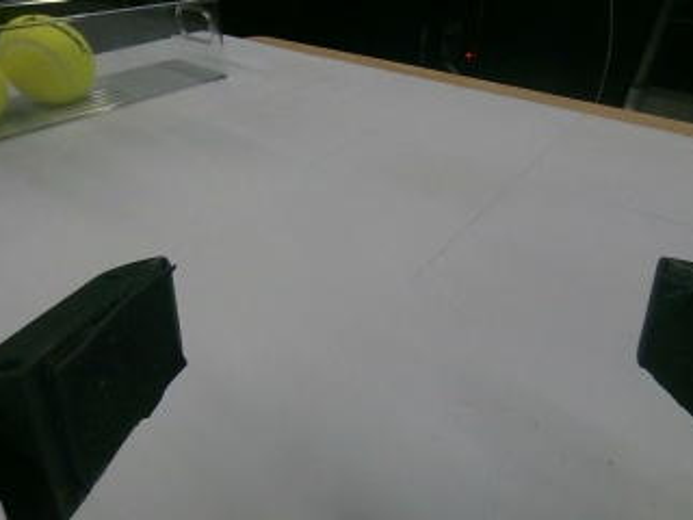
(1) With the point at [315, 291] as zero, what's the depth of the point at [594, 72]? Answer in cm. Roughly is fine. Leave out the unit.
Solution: 126
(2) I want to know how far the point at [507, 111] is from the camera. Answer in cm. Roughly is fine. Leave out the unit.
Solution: 40
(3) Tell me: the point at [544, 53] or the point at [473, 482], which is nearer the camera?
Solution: point at [473, 482]
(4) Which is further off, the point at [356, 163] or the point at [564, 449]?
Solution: point at [356, 163]
